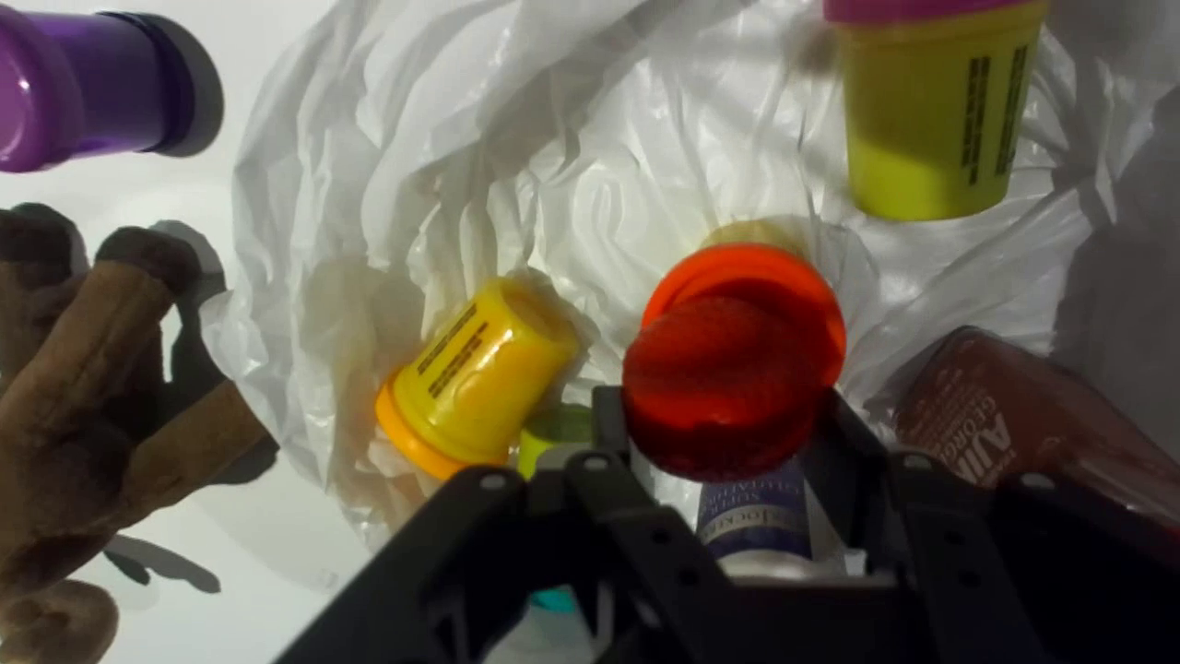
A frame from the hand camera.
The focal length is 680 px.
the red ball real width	0.043 m
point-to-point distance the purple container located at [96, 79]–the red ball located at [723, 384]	0.204 m
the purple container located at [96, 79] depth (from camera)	0.201 m
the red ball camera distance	0.143 m
